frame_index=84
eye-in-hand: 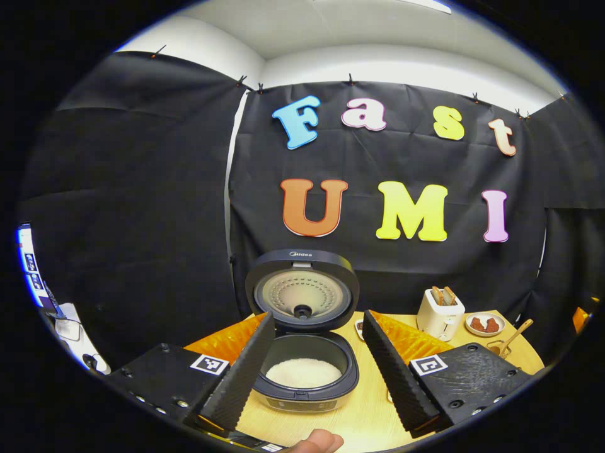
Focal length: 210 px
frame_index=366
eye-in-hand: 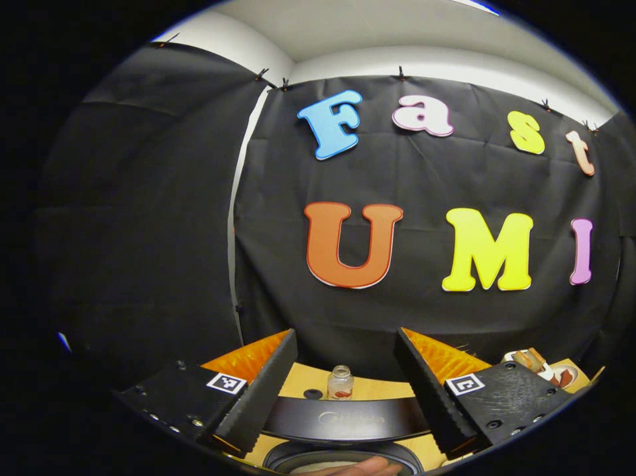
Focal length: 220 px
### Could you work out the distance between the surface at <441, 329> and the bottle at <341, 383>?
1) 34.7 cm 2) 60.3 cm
1

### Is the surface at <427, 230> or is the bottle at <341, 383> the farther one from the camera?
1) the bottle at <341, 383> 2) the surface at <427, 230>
2

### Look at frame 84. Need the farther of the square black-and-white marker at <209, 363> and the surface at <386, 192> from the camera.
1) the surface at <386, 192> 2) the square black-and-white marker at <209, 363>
1

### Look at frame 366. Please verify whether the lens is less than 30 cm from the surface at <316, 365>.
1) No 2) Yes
1

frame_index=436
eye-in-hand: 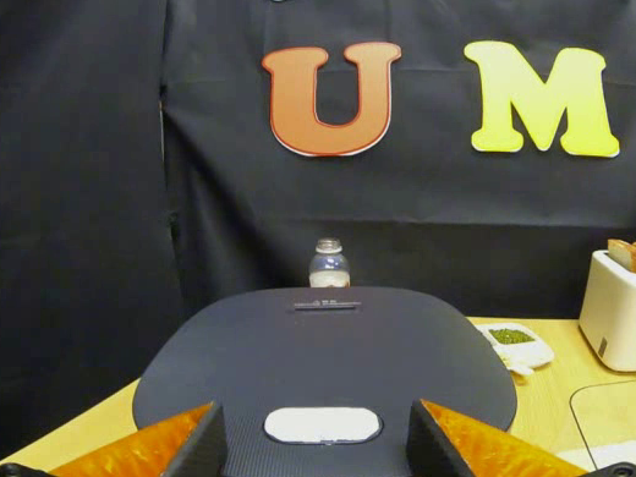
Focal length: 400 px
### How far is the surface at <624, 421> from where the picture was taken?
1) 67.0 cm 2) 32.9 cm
2

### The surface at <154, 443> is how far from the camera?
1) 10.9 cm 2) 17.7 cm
1

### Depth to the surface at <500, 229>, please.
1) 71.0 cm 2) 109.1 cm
1

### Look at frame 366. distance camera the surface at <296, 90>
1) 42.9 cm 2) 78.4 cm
2

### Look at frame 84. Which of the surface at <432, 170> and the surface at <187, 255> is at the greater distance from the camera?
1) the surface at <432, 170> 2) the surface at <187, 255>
2

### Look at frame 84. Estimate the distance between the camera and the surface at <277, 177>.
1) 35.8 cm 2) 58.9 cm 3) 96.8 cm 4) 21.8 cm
3

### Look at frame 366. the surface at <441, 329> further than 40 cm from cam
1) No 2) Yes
2

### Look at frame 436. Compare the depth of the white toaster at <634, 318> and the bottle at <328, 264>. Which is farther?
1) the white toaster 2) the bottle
2

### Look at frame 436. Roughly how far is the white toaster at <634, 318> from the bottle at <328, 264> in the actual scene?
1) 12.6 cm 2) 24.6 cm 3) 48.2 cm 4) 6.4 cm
3

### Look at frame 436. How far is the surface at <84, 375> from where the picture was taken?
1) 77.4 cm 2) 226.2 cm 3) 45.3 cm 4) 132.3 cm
1

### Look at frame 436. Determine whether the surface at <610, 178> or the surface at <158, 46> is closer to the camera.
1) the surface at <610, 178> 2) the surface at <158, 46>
1

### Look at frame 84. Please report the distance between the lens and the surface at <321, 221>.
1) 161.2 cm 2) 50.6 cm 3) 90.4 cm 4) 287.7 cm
3

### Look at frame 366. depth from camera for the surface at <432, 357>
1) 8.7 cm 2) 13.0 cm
1

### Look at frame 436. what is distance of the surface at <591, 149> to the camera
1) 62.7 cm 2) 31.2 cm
1

